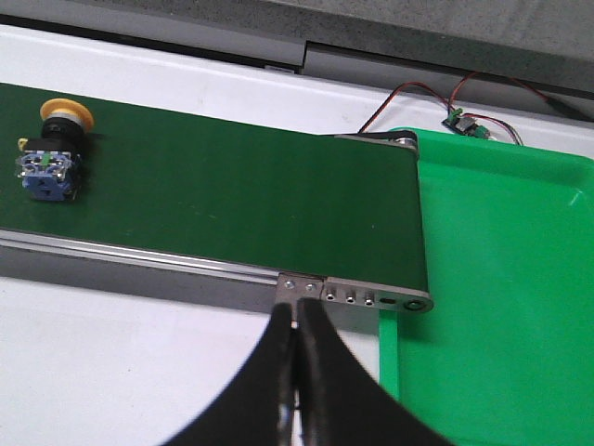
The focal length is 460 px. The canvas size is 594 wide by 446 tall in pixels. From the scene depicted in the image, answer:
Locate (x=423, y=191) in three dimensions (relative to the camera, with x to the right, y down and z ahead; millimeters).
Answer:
(136, -21, 478)

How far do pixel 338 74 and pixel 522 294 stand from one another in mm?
335

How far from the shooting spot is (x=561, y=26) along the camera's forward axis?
537mm

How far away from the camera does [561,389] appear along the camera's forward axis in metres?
0.36

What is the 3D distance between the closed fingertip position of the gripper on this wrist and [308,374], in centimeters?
3.2

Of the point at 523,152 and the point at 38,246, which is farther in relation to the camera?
the point at 523,152

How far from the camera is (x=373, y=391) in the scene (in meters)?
0.07

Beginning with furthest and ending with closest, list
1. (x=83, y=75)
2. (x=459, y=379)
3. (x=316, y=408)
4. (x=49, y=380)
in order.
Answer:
(x=83, y=75) → (x=459, y=379) → (x=49, y=380) → (x=316, y=408)

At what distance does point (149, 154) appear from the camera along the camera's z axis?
0.38 m

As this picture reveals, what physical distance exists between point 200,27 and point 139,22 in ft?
0.24

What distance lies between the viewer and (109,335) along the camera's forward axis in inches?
13.67

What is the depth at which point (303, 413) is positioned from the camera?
94 mm

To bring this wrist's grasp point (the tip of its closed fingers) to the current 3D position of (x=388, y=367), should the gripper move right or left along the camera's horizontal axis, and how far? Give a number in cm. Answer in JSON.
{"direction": "right", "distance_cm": 6.5}

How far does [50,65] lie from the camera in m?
0.53

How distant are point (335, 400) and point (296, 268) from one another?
0.26 meters

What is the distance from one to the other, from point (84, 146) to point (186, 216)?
108 millimetres

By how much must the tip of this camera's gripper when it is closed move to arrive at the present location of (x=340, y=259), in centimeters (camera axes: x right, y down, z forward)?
(3.1, 0.3, 21.9)

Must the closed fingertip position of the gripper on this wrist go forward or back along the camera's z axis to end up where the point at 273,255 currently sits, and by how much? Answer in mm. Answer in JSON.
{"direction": "forward", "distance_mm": 215}

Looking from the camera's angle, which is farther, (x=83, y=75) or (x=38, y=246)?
(x=83, y=75)

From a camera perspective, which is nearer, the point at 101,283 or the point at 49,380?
the point at 49,380

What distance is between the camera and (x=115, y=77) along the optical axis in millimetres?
531

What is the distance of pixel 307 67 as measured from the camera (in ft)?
1.90

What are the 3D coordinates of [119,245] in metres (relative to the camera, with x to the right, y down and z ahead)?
(-0.122, 0.023, 0.320)

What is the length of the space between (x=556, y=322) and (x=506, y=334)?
0.05 metres

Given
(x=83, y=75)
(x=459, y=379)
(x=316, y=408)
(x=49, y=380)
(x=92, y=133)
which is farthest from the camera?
(x=83, y=75)

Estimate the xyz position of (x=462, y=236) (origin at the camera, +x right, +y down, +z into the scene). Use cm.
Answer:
(16.4, 2.4, 44.6)

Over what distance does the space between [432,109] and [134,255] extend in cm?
40.9
